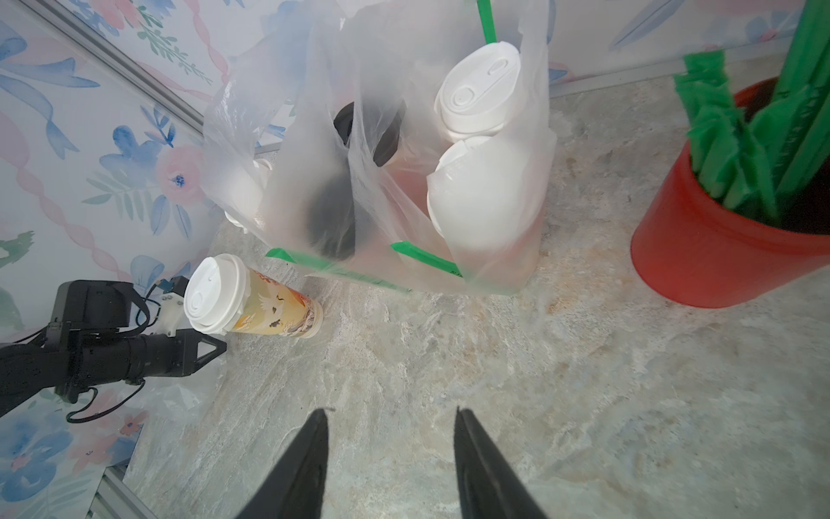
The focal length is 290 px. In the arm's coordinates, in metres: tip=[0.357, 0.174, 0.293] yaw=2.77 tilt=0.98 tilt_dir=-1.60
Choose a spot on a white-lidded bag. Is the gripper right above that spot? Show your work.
White-lidded bag: at (493, 188)
Going straight down, the gripper lands at: (507, 411)
Error right in the image ≈ 0.036 m (measured parallel to the ground, though from here the point appears left of the landing spot)
Error up in the image ≈ 0.112 m
Image right, in the arm's axes = (cos(yaw), sin(yaw)) = (cos(2.77), sin(2.77)) = (-0.932, 0.363)
Image up, in the arm's axes = (-sin(yaw), cos(yaw)) = (-0.363, -0.932)
Move = error right × image right + error up × image up = 0.036 × (-0.932, 0.363) + 0.112 × (-0.363, -0.932) = (-0.074, -0.091) m
Target = tip + move = (0.357, 0.174) + (-0.074, -0.091) = (0.283, 0.083) m
Distance to move = √((-0.074)² + (-0.091)²) = 0.117 m
Lined up (within 0.02 m)? 0.117 ≥ 0.02, so no
